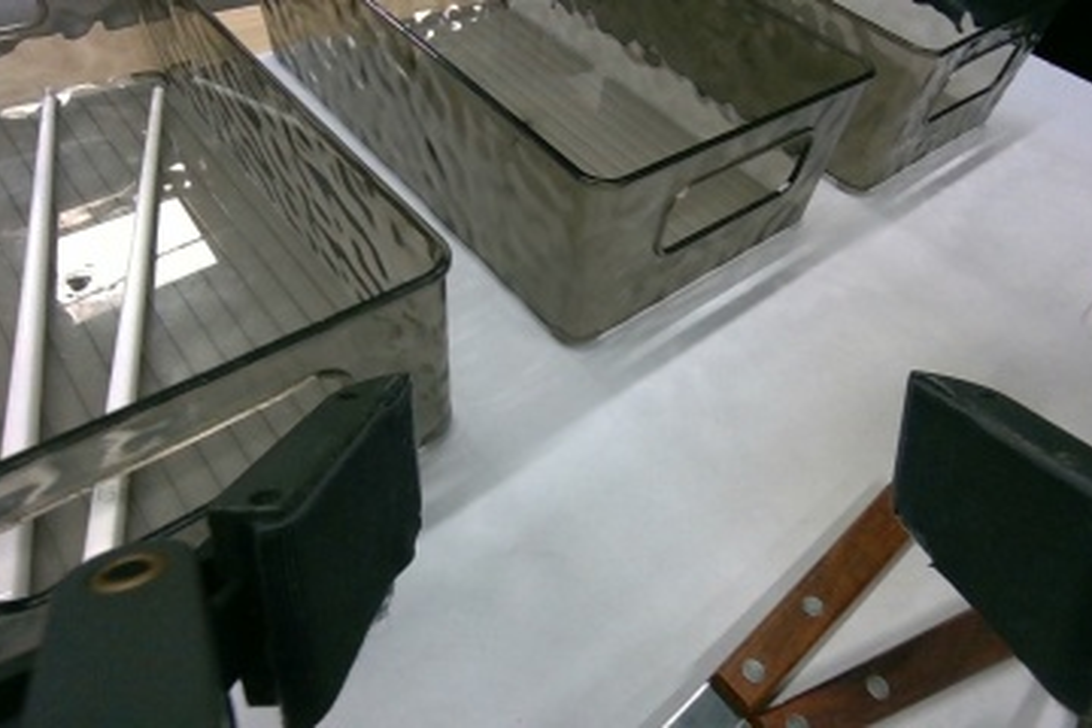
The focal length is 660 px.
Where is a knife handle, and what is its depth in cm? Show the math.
Location: (805, 614)
Endpoints: (798, 585), (839, 621)
Size in pixels = sqrt((839 - 798)^2 + (621 - 585)^2) = 55 px
Real size: about 1.5 cm
Depth = focal length * real size / size in pixels = 660 * 1.5 / 55 = 18.0 cm
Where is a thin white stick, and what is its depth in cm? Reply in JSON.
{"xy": [107, 508], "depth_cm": 18.1}
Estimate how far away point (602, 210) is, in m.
0.20
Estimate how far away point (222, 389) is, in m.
0.14
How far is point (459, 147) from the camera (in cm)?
24.0
